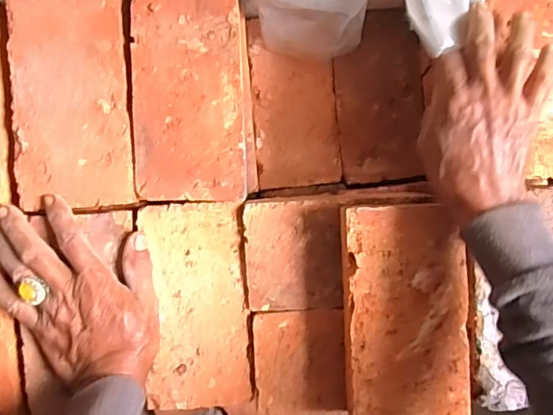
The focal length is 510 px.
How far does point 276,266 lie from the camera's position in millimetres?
469

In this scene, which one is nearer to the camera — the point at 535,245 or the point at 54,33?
the point at 535,245

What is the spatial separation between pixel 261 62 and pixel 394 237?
251 millimetres

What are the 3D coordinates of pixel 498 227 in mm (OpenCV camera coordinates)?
(155, 14, 350)

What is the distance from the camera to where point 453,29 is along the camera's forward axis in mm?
397

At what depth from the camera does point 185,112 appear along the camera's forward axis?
46.0 cm

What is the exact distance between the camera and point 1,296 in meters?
0.44

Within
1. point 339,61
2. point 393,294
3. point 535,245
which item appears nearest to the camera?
point 535,245

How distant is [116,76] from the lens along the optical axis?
17.99 inches

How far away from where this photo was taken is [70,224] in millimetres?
442

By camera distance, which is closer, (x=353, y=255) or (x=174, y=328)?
(x=353, y=255)

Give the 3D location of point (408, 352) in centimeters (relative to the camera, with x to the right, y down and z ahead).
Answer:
(11.0, 11.9, 42.3)

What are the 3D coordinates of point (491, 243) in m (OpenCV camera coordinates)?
(0.151, 0.025, 0.352)

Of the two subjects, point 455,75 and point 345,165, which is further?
point 345,165

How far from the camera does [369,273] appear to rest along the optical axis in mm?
421

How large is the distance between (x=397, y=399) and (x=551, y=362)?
147 mm

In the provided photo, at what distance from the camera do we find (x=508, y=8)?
0.42m

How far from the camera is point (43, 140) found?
1.495 ft

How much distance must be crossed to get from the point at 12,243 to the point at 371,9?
411mm

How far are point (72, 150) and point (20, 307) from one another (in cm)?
13.7

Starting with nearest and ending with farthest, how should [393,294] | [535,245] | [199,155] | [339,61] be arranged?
1. [535,245]
2. [393,294]
3. [199,155]
4. [339,61]

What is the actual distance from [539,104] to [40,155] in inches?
16.27

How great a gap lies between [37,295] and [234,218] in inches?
6.71
